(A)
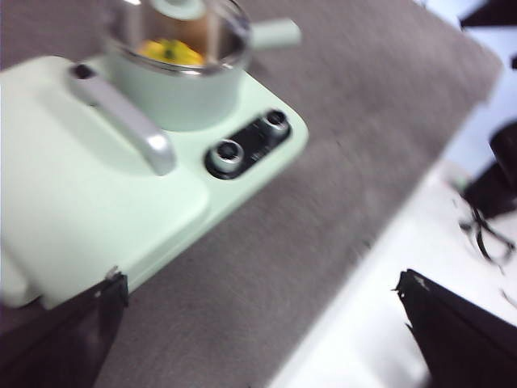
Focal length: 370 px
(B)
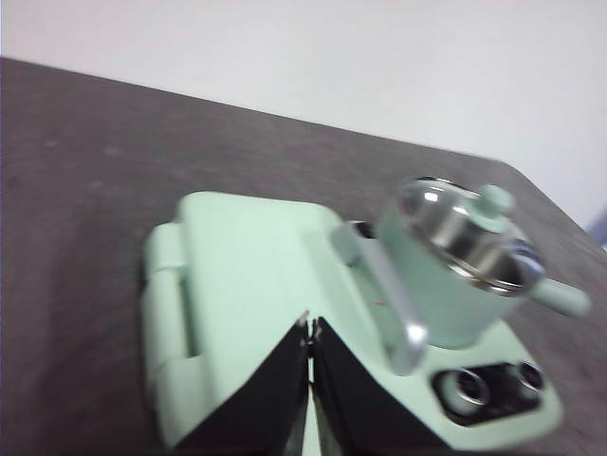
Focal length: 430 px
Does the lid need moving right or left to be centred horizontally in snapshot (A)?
right
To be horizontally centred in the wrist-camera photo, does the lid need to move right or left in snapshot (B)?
left
